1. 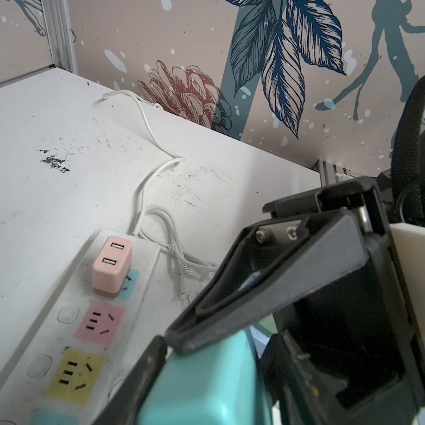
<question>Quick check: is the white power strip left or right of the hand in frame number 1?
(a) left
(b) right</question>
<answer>a</answer>
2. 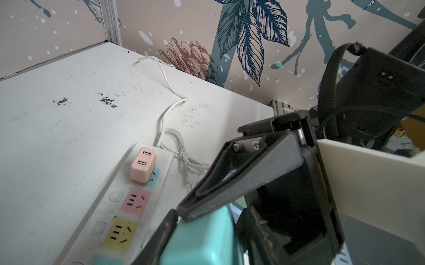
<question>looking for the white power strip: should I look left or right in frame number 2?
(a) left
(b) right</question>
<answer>a</answer>
